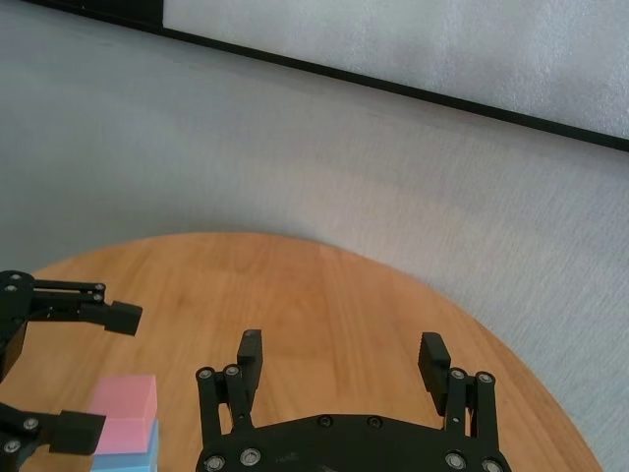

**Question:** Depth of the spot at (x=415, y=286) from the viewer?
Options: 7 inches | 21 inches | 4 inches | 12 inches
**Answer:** 21 inches

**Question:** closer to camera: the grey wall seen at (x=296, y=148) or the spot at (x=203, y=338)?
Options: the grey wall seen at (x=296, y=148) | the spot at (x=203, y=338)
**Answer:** the spot at (x=203, y=338)

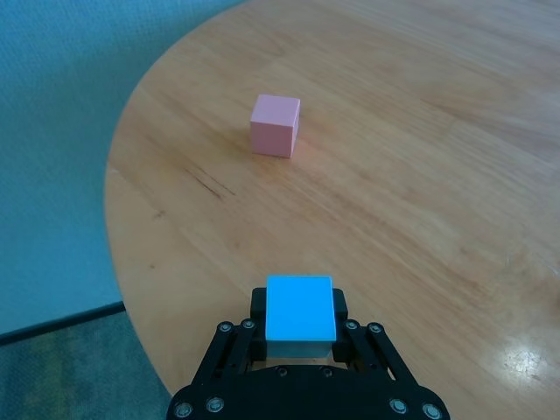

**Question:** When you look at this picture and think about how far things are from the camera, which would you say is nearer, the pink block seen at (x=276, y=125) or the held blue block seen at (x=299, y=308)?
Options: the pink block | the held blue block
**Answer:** the held blue block

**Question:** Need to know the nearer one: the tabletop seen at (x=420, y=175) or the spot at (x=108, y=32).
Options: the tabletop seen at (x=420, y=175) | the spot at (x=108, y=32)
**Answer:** the tabletop seen at (x=420, y=175)

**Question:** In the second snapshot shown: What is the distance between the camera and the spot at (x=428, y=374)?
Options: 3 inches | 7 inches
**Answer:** 7 inches

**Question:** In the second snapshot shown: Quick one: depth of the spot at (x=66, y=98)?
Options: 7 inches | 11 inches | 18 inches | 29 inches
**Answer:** 18 inches

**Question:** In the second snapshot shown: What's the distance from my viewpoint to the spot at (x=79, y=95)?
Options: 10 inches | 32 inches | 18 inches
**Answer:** 18 inches

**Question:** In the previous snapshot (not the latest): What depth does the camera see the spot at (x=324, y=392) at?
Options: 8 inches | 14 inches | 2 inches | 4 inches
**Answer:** 14 inches

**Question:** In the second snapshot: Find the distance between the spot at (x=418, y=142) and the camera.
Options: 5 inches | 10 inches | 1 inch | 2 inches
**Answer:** 10 inches

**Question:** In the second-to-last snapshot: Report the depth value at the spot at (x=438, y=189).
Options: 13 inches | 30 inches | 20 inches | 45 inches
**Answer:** 20 inches

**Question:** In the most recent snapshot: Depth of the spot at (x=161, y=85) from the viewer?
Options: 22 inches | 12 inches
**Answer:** 12 inches

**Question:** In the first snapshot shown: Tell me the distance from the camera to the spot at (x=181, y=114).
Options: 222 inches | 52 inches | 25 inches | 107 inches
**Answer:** 25 inches

